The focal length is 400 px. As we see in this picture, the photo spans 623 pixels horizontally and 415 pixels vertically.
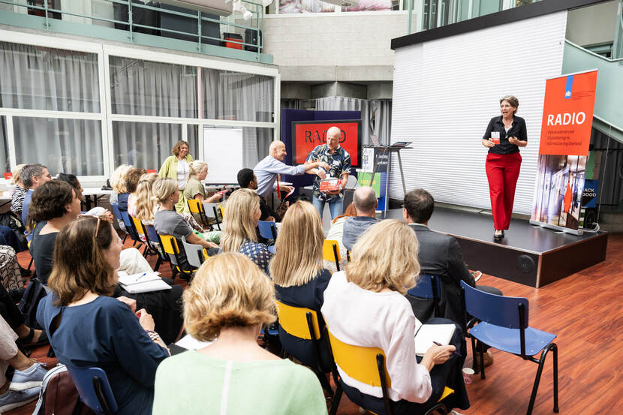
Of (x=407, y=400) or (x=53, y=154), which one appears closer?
(x=407, y=400)

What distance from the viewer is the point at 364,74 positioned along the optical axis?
8.97 m

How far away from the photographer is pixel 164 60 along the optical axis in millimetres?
7430

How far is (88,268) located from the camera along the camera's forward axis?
160cm

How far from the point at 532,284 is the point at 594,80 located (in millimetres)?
2558

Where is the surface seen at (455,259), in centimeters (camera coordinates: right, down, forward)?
(83, 30, 231)

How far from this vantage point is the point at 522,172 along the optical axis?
6.38 meters

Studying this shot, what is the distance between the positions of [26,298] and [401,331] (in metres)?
2.68

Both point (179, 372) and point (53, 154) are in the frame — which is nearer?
point (179, 372)

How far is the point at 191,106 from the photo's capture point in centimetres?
802

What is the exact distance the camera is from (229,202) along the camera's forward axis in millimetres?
2783

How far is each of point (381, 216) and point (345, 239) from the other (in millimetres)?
3752

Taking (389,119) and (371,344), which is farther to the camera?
(389,119)

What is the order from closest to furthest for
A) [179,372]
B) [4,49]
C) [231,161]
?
1. [179,372]
2. [4,49]
3. [231,161]

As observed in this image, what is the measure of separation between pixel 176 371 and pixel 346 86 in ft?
29.6

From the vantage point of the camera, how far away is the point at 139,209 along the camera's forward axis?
4.23 metres

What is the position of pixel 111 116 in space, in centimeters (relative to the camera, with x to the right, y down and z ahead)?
(-356, -162, 714)

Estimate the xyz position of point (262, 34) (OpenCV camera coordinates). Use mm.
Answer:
(-1065, -3738, 8688)

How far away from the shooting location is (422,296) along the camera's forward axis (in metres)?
2.48

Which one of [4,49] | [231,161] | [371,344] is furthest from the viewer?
[231,161]

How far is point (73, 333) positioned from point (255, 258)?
1.20m

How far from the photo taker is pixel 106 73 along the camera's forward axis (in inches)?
274

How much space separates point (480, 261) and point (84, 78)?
6.95 metres
